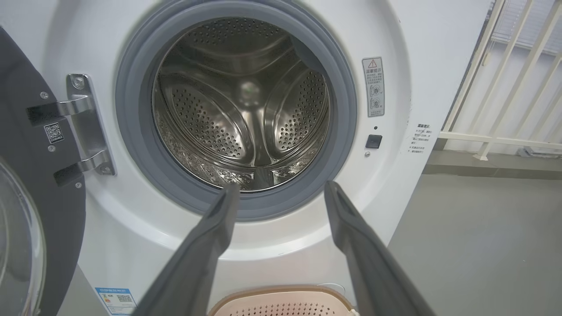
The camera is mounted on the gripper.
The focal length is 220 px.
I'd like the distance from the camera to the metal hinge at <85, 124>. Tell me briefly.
24.7 cm from the camera.
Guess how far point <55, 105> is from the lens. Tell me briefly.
Estimated at 21.1 cm.
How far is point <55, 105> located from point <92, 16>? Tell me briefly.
Estimated: 10.1 cm.
